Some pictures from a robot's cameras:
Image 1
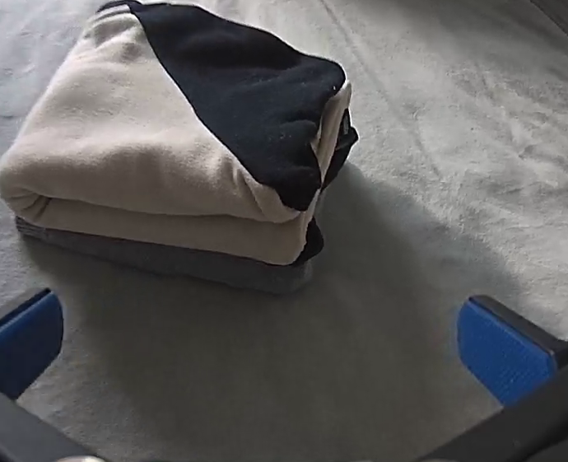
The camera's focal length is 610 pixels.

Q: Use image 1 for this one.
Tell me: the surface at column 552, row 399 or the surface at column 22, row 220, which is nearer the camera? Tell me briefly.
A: I'd say the surface at column 552, row 399.
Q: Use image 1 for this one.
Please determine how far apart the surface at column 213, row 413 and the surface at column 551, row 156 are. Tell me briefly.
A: 33.9 cm
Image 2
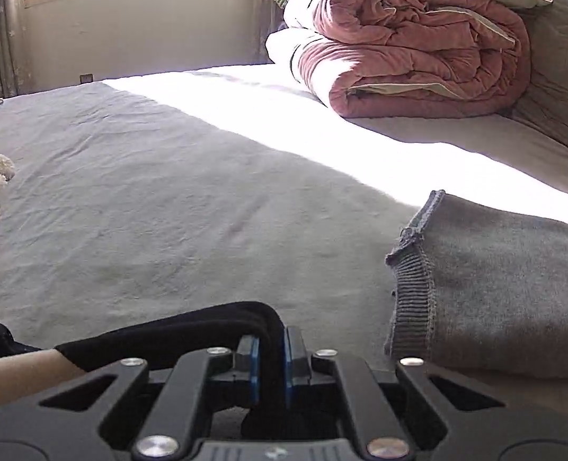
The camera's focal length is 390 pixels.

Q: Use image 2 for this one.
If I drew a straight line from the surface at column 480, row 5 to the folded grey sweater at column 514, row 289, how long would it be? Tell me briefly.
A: Best guess: 73.3 cm.
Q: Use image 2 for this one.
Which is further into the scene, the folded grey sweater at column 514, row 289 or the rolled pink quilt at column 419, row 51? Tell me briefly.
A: That would be the rolled pink quilt.
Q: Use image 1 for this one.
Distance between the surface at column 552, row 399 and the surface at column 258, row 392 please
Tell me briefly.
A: That's roughly 27.1 cm.
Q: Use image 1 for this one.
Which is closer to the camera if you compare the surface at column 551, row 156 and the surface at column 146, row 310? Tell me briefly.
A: Looks like the surface at column 146, row 310.
